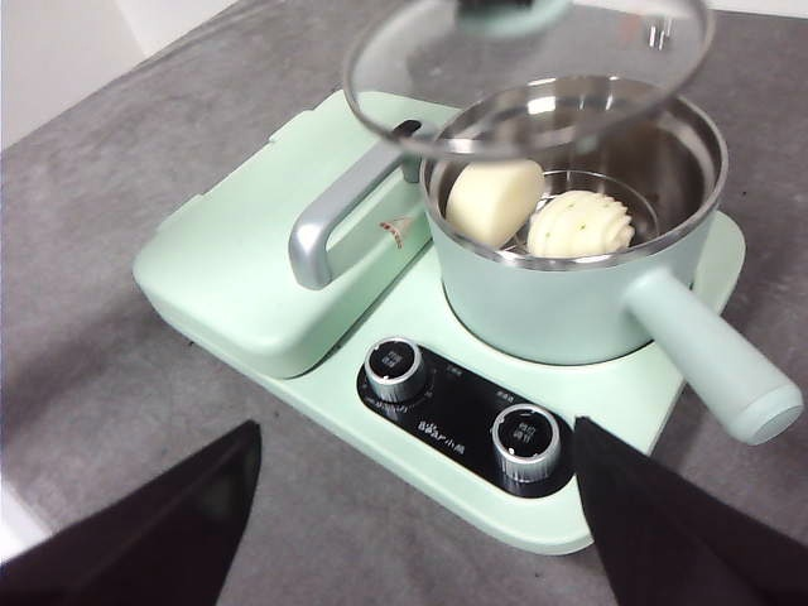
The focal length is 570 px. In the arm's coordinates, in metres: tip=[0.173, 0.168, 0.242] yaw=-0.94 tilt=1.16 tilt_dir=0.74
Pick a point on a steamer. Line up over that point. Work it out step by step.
Steamer: at (568, 297)
Spot straight below the gripper: below the picture
Offset right in the picture: about 0.052 m
Offset up in the picture: about 0.132 m
Picture right, in the arm's axes = (cos(yaw), sin(yaw)) = (cos(-0.94), sin(-0.94)) = (0.590, -0.808)
Picture up, in the arm's axes = (-sin(yaw), cos(yaw)) = (0.808, 0.590)
Move = offset right * picture right + offset up * picture up = 0.052 * (0.590, -0.808) + 0.132 * (0.808, 0.590) = (0.137, 0.036) m
Target = tip + move = (0.173, 0.168) + (0.137, 0.036) = (0.310, 0.204) m
Length of the move = sqrt(0.137^2 + 0.036^2) = 0.142 m
Lined up before the move (within 0.02 m)? 0.142 >= 0.02, so no
